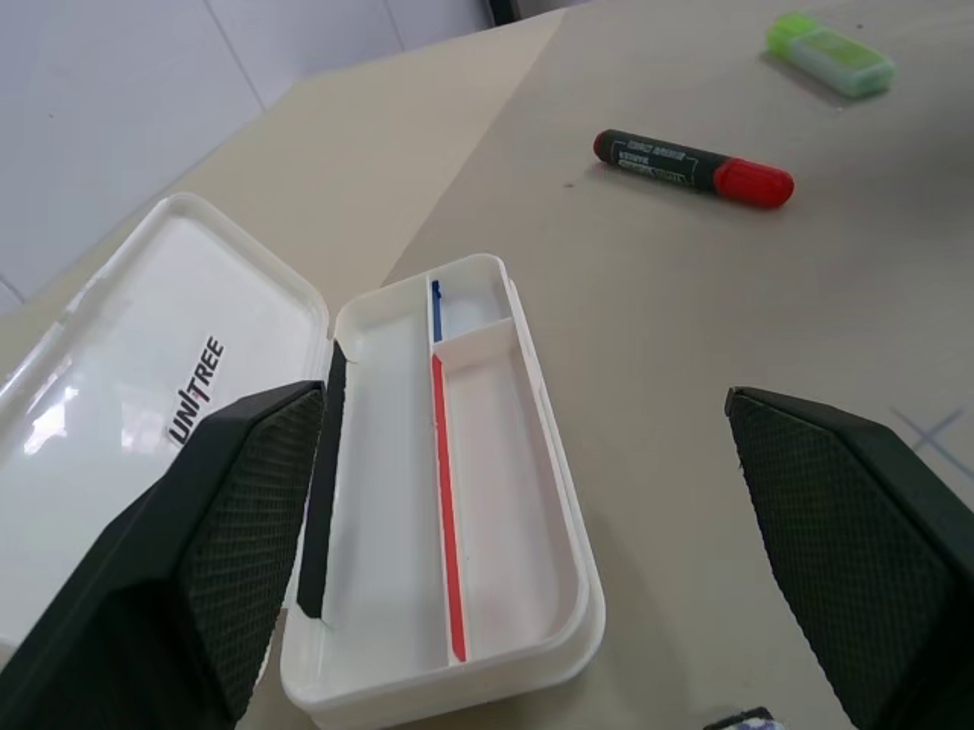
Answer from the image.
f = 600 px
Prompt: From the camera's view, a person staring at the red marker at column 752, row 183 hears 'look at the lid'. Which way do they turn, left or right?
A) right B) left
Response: B

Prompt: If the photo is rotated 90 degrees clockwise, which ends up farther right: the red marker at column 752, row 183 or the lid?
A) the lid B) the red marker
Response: B

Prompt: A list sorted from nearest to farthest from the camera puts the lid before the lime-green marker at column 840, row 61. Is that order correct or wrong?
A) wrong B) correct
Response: B

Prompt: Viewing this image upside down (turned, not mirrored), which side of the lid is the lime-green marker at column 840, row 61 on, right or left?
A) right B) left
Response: B

